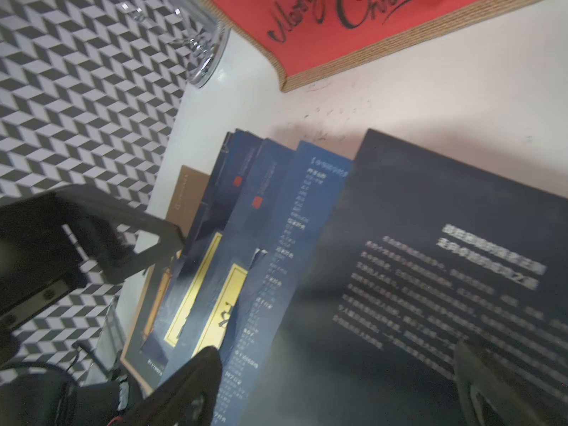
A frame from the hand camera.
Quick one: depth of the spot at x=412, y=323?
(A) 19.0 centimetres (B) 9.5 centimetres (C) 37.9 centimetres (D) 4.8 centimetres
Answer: B
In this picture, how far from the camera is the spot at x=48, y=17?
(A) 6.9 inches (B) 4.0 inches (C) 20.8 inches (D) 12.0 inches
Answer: C
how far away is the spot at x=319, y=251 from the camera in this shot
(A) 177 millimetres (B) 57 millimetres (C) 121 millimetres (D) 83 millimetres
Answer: C
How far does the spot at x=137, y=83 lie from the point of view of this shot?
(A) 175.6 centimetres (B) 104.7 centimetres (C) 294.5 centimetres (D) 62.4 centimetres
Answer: D
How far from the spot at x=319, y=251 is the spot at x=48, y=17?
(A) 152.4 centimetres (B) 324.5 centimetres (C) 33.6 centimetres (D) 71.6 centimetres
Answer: D
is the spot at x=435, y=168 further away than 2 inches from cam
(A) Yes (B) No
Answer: A
